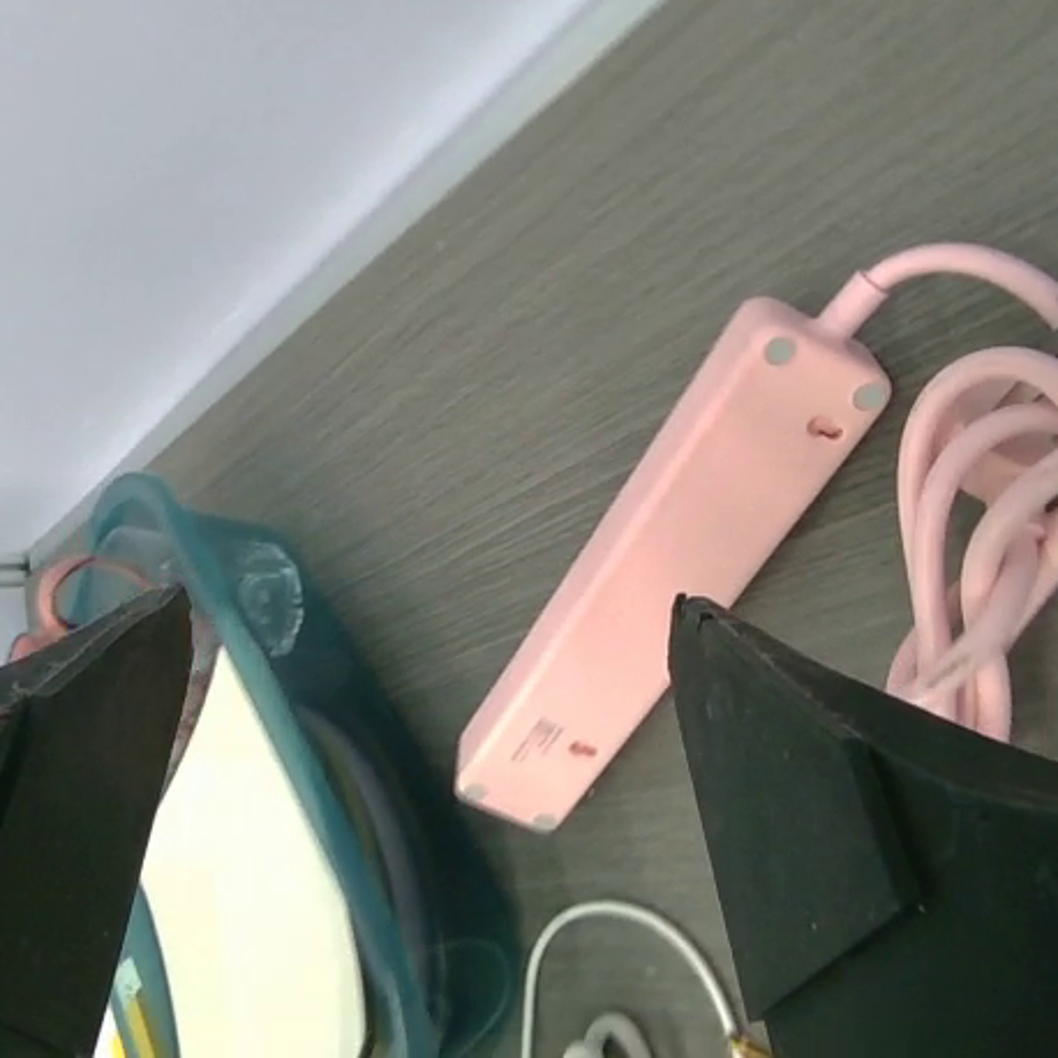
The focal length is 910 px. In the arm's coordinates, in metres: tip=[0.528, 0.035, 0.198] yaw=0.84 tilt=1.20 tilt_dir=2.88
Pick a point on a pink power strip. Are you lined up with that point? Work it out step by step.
Pink power strip: at (784, 398)
Spot straight below the gripper: (887, 608)
Offset right in the image ≈ -0.007 m
Offset up in the image ≈ 0.058 m
Image right, in the arm's axes = (cos(yaw), sin(yaw)) = (cos(0.84), sin(0.84)) = (0.667, 0.745)
Image up, in the arm's axes = (-sin(yaw), cos(yaw)) = (-0.745, 0.667)
Move = offset right × image right + offset up × image up = -0.007 × (0.667, 0.745) + 0.058 × (-0.745, 0.667) = (-0.048, 0.033) m
Target = tip + move = (0.528, 0.035) + (-0.048, 0.033) = (0.480, 0.068) m
Length of the move = √((-0.048)² + 0.033²) = 0.058 m
Lined up (within 0.02 m)? 0.058 ≥ 0.02, so no
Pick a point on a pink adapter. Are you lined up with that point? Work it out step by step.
Pink adapter: at (1033, 433)
Spot straight below the gripper: (887, 608)
Offset right in the image ≈ 0.052 m
Offset up in the image ≈ 0.040 m
Image right, in the arm's axes = (cos(yaw), sin(yaw)) = (cos(0.84), sin(0.84)) = (0.667, 0.745)
Image up, in the arm's axes = (-sin(yaw), cos(yaw)) = (-0.745, 0.667)
Move = offset right × image right + offset up × image up = 0.052 × (0.667, 0.745) + 0.040 × (-0.745, 0.667) = (0.005, 0.065) m
Target = tip + move = (0.528, 0.035) + (0.005, 0.065) = (0.533, 0.100) m
Length of the move = √(0.005² + 0.065²) = 0.065 m
Lined up (within 0.02 m)? 0.065 ≥ 0.02, so no
